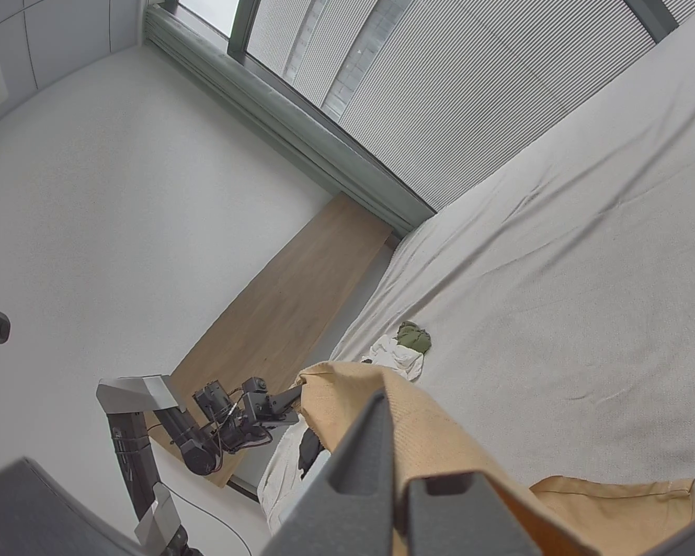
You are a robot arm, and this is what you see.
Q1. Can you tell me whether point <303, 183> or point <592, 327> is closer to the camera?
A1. point <592, 327>

